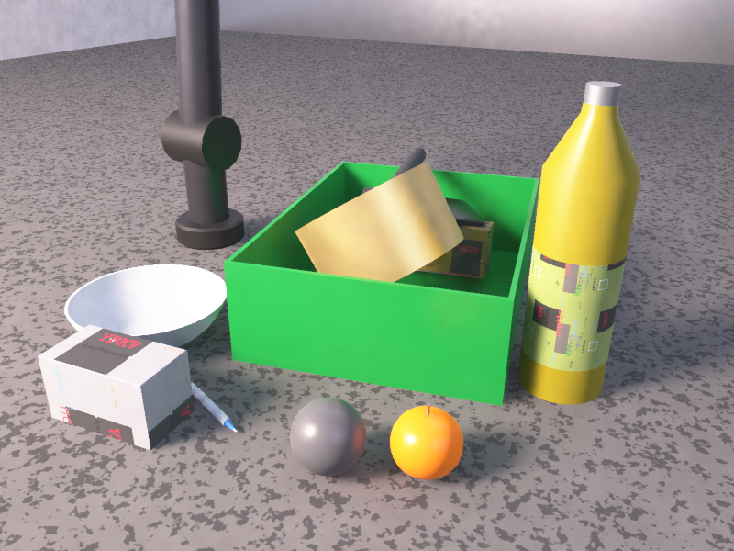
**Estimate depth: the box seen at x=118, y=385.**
61.0 cm.

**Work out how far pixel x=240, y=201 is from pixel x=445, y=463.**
80.0 cm.

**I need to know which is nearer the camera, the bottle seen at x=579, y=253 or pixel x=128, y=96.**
The bottle seen at x=579, y=253.

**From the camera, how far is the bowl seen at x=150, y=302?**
86.3 cm.

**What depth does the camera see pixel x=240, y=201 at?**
125.4 cm.

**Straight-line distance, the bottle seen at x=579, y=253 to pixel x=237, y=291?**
35.0 cm.

